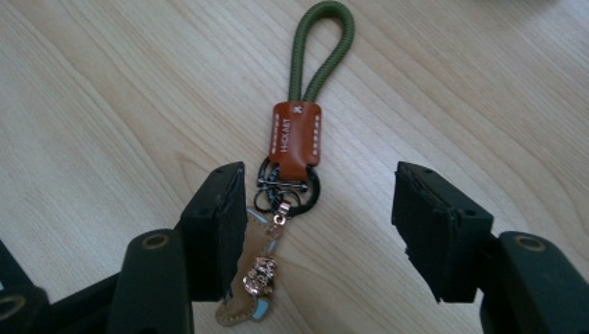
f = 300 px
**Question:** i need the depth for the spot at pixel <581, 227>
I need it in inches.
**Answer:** About 5.9 inches.

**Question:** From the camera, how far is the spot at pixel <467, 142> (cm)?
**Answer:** About 16.0 centimeters.

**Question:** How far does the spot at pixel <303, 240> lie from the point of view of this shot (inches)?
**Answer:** About 6.1 inches.

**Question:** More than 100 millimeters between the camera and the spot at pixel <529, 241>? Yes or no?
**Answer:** No.

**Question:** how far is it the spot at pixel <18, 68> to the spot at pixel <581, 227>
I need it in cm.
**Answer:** About 32.1 centimeters.

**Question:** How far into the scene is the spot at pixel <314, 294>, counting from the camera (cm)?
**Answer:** About 15.1 centimeters.

